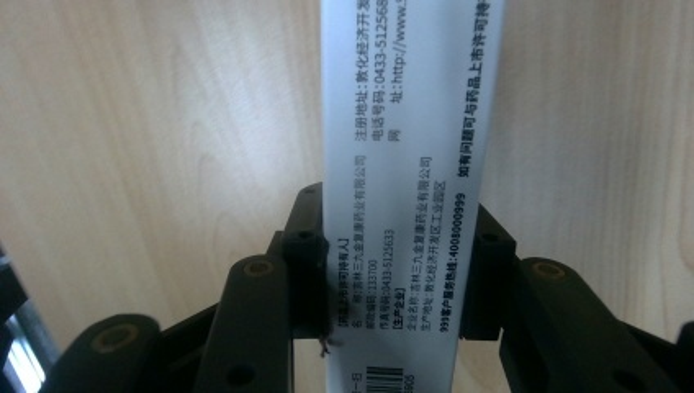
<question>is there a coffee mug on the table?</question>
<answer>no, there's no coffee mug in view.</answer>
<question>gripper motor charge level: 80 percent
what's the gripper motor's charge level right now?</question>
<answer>it's at 80 percent.</answer>
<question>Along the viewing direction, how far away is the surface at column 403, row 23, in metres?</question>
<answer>roughly 0.058 m</answer>
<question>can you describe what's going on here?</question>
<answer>a black gripper is holding a long white item covered in printed chinese text, with part of a barcode near the bottom. behind it is a light wood-grain surface, and there's a dark object with a bright shiny patch at the lower left.</answer>
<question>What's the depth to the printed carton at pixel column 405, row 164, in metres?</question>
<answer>roughly 0.067 m</answer>
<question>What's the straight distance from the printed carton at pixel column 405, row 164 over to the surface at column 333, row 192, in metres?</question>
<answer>roughly 0.015 m</answer>
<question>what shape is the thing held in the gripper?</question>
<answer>long and rectangular</answer>
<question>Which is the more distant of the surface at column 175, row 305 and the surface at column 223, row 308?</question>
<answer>the surface at column 175, row 305</answer>
